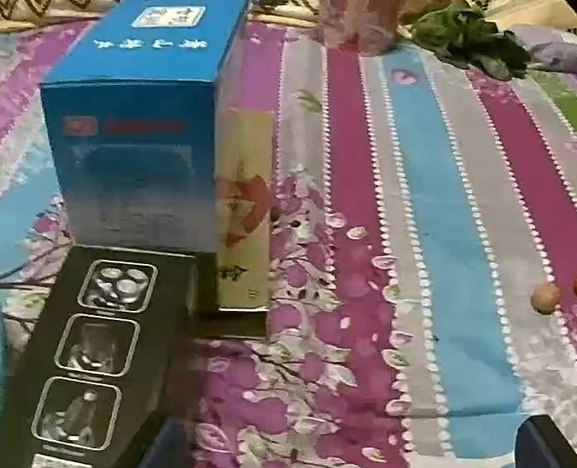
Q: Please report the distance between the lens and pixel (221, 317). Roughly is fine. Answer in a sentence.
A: Pixel (221, 317) sits 0.32m from the camera.
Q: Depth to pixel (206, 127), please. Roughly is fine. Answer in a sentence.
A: In camera coordinates, pixel (206, 127) has a depth of 0.22m.
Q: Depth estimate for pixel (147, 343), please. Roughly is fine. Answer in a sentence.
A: Pixel (147, 343) is at a depth of 0.22m.
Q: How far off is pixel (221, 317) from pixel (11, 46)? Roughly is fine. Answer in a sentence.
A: The actual distance between pixel (11, 46) and pixel (221, 317) is close to 0.62m.
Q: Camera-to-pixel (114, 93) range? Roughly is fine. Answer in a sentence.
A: In camera coordinates, pixel (114, 93) has a depth of 0.21m.
